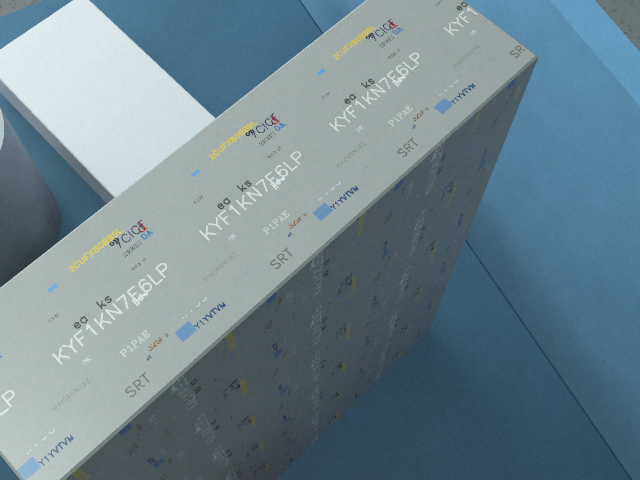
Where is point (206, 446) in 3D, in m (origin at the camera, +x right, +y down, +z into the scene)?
(-0.041, 0.074, 0.298)

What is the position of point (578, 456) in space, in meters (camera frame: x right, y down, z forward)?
(0.150, 0.126, 0.485)

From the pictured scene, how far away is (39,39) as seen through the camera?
0.557 m

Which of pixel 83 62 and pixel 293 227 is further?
pixel 83 62

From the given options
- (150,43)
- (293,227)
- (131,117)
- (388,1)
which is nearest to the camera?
(293,227)

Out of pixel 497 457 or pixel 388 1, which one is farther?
pixel 497 457

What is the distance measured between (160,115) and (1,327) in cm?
32.3

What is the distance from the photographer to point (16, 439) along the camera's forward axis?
215 millimetres

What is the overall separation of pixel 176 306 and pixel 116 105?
0.336 meters

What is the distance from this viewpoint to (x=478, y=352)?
0.510 metres

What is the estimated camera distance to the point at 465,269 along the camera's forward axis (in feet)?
1.749

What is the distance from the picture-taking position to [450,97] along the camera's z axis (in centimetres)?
26.0

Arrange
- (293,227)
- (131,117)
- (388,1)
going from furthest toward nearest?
(131,117), (388,1), (293,227)

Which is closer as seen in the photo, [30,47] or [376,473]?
[376,473]

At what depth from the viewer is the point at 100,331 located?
227 mm

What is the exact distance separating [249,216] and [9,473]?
317mm

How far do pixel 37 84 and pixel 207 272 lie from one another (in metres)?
0.361

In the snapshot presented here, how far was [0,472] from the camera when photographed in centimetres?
47.8

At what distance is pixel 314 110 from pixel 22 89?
13.65 inches

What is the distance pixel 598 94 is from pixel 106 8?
1.217ft

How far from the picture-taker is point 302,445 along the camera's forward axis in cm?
46.2

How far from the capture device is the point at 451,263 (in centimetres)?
41.2

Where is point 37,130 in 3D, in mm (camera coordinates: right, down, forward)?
(-193, -75, 570)
